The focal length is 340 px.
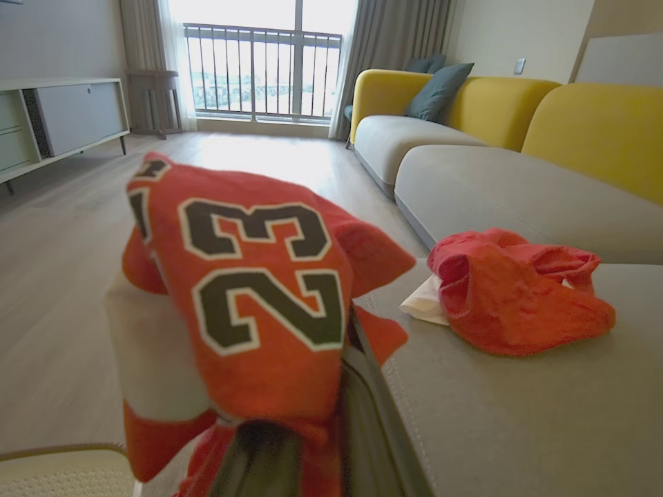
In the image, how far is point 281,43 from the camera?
356.0 cm

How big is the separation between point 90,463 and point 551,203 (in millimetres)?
1052

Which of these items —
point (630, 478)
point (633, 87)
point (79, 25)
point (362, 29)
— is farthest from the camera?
point (362, 29)

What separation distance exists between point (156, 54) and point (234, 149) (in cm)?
121.3

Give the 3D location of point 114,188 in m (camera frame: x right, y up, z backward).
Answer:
(-1.170, 0.325, -1.784)

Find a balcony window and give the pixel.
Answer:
(262, 62)

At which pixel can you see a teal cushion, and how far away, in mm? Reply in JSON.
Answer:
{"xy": [435, 89], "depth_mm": 2399}

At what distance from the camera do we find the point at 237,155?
2636 mm

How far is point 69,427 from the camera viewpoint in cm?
61.7

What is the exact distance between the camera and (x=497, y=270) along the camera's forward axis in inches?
12.96

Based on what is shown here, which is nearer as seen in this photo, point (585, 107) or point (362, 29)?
point (585, 107)

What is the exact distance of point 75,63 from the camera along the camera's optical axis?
2.278 metres

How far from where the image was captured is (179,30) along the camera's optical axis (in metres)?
3.159

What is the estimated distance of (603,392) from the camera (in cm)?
30.1

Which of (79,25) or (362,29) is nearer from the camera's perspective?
(79,25)

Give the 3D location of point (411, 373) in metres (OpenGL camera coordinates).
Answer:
(0.077, -0.122, -0.335)

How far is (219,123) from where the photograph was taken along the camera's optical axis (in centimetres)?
347.5

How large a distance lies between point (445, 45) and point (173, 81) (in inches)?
103.51

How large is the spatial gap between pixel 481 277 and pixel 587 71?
2.012 meters
